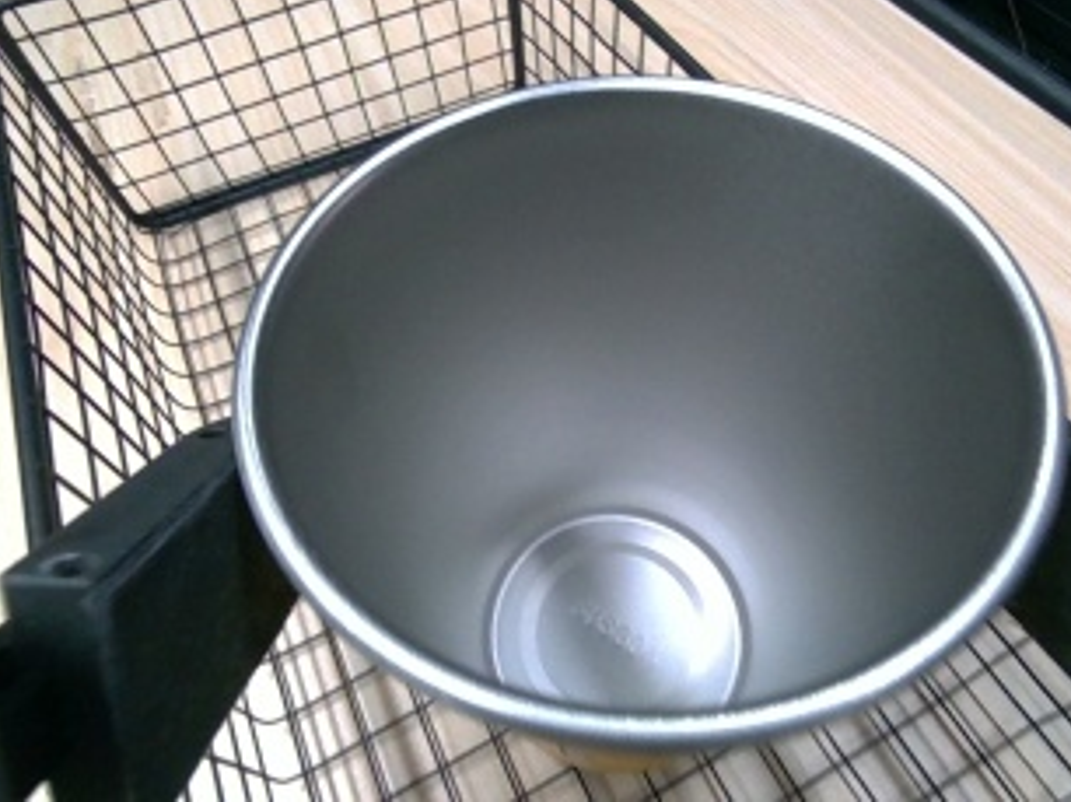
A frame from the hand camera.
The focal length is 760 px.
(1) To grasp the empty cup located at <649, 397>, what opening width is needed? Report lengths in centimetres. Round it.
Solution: 7
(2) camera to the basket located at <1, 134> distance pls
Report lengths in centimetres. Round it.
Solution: 16
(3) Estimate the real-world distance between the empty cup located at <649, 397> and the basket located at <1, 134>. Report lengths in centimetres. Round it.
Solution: 15
